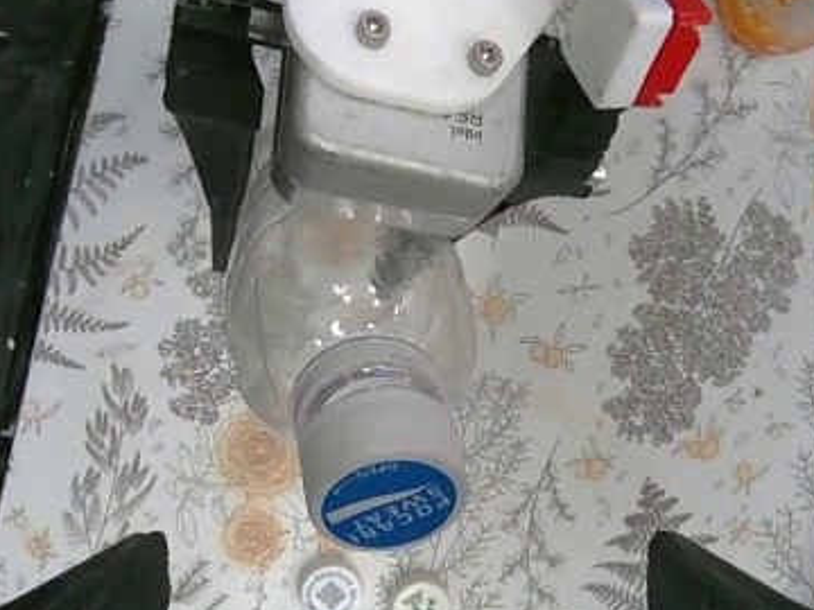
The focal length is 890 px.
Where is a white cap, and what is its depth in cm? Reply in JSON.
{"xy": [383, 462], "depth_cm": 15.2}
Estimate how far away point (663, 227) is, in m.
0.42
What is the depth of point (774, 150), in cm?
42.5
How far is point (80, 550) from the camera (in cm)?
41.2
